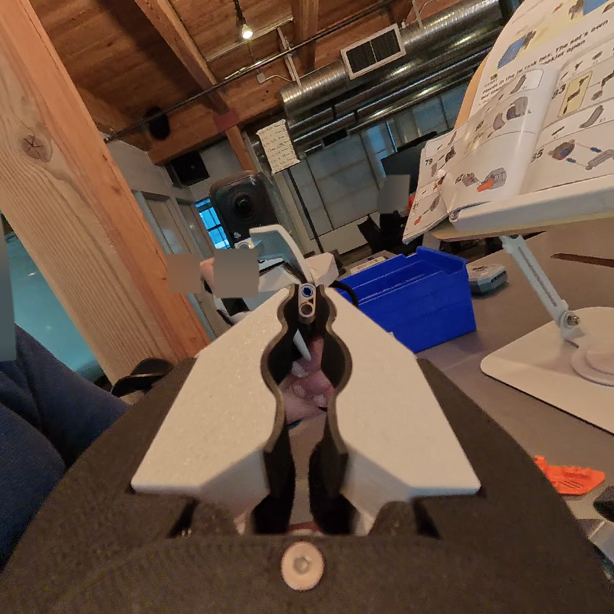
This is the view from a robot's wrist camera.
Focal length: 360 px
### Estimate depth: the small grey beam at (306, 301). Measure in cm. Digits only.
12.9

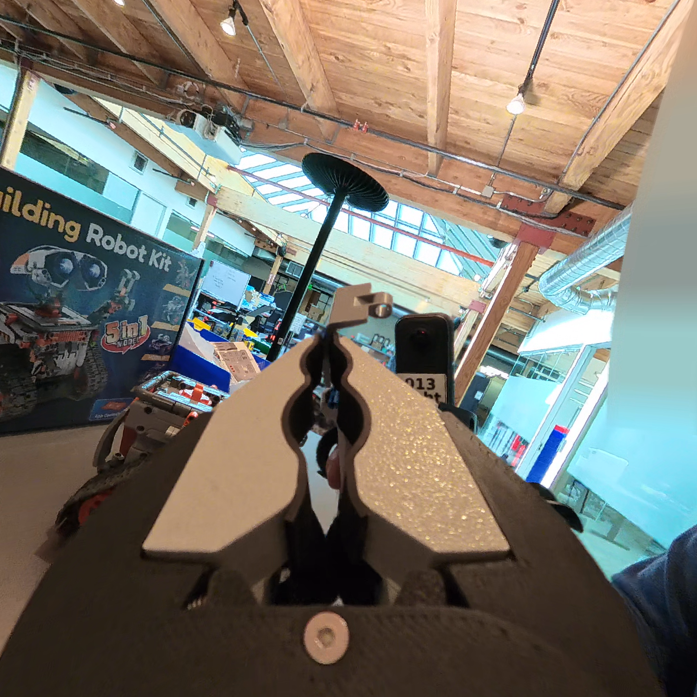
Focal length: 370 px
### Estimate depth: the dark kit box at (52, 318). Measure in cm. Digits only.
33.2

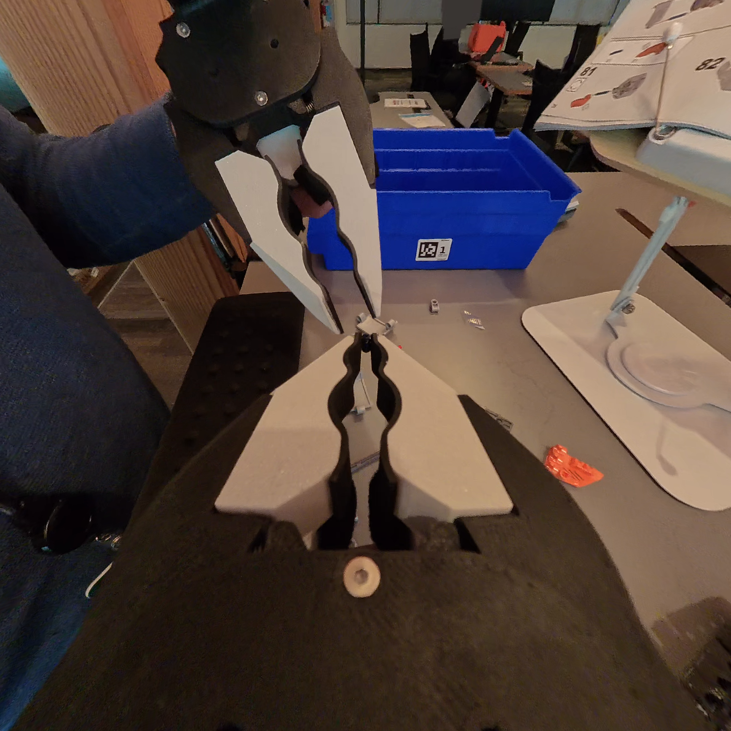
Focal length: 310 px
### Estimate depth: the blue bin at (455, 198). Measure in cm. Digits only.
31.9

